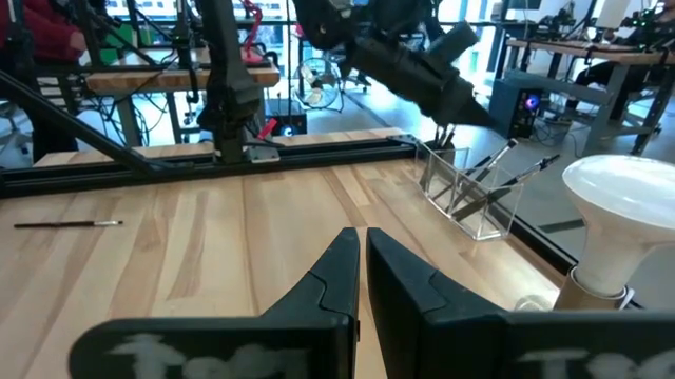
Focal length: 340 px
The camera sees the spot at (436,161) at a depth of 53.9 centimetres.
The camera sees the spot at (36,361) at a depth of 29.0 centimetres.
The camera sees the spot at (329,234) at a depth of 46.2 centimetres.
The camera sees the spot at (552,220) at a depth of 199.6 centimetres.
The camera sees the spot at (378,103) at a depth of 399.5 centimetres.
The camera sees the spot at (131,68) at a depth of 148.0 centimetres.
